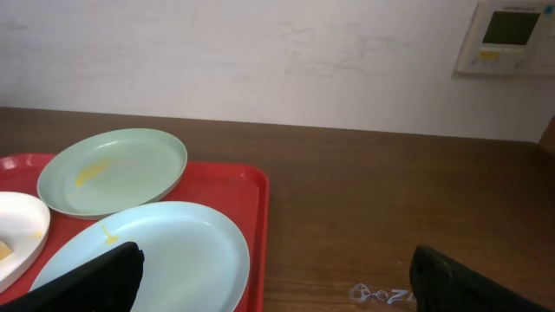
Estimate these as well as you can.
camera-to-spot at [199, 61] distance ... 58 centimeters
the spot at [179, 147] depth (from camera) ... 44 centimeters
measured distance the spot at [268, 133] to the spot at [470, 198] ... 37 centimeters
